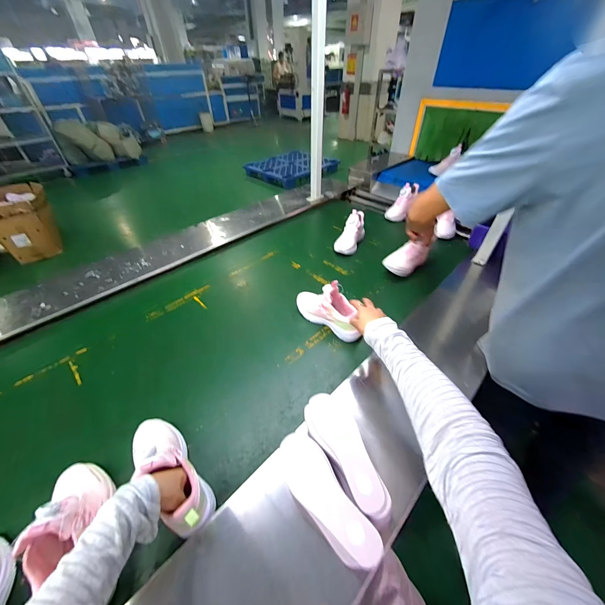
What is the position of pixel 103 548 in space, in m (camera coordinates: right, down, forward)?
(-0.243, 0.301, 0.325)

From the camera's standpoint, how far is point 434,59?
1386 mm

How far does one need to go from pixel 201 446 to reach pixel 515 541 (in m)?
0.538

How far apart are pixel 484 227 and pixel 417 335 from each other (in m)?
0.490

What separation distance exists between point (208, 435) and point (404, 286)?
0.743 meters

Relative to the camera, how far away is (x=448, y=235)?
1.160 meters

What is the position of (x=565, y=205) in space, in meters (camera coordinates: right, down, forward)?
(0.405, -0.149, 0.407)

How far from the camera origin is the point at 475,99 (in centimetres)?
132.3

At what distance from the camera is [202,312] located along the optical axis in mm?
873

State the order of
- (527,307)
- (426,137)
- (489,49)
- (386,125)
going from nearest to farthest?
(527,307)
(489,49)
(426,137)
(386,125)

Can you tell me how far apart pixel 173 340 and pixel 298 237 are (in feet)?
2.259

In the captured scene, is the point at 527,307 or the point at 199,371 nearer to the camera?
the point at 527,307

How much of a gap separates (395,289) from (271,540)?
29.57 inches

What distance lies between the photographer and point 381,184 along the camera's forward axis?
1.543 meters

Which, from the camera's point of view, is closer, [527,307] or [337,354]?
[527,307]

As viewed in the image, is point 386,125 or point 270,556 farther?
point 386,125

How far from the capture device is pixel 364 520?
40.6 cm

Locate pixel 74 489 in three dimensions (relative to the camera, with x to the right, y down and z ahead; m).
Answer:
(-0.409, 0.335, 0.475)

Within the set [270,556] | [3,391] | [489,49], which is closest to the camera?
[270,556]

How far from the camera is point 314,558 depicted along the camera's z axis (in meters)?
0.413

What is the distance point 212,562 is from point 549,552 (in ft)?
1.442

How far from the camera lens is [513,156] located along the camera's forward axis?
42.3 centimetres

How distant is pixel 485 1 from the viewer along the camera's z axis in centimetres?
114.0
